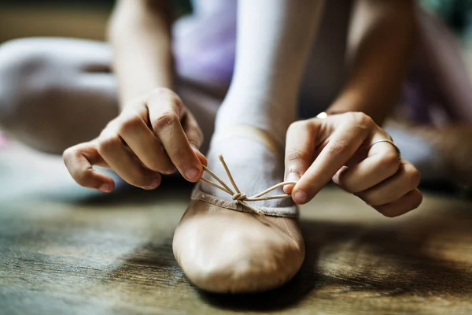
The estimated distance from the surface at (285, 267) to the surface at (151, 161) is 4 in.
Relative to the camera, the ballet slipper sits at a depth of 15 in.
From the lens, the surface at (170, 122) is about 16 in away.
Judging by eye, the surface at (263, 169) is 18 in from the camera.
The z-distance from the camera to the surface at (285, 267) is 15 in.
